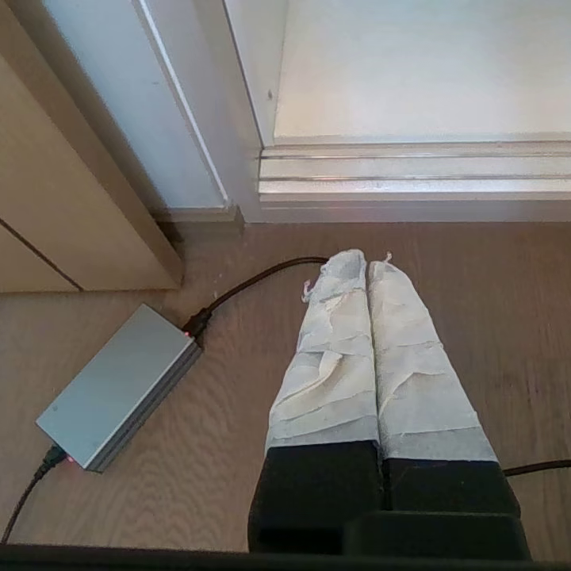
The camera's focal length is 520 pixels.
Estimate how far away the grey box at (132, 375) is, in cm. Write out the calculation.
Real size ≈ 20.4 cm
Endpoints: (65, 450), (175, 327)
Size in pixels = √((175 − 65)² + (450 − 327)²) = 165 px
Depth = focal length × real size / size in pixels = 520 × 20.4 / 165 = 64.3 cm
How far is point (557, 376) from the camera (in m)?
0.70
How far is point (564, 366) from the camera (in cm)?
70.5
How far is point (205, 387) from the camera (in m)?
0.72
